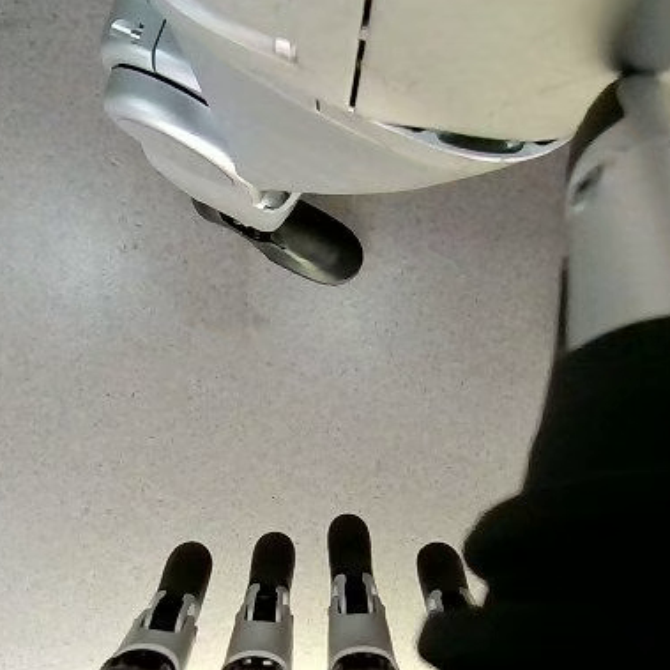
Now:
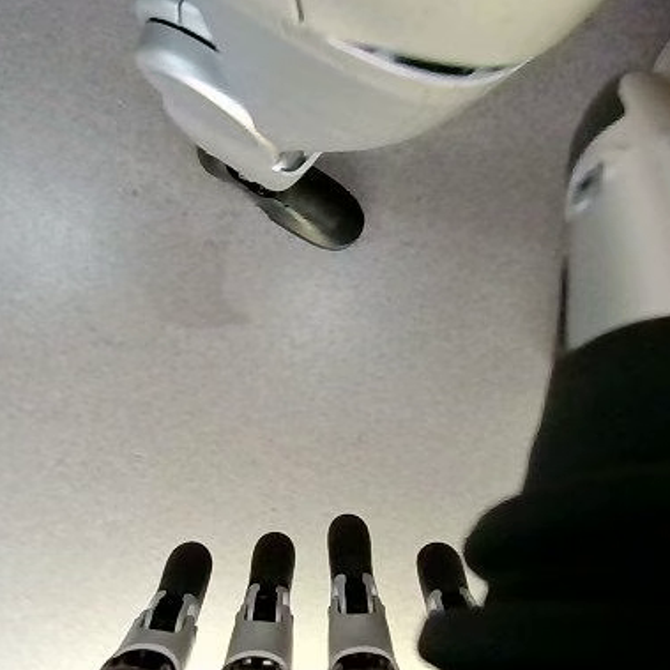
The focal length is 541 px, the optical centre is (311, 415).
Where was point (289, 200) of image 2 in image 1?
[285, 242]
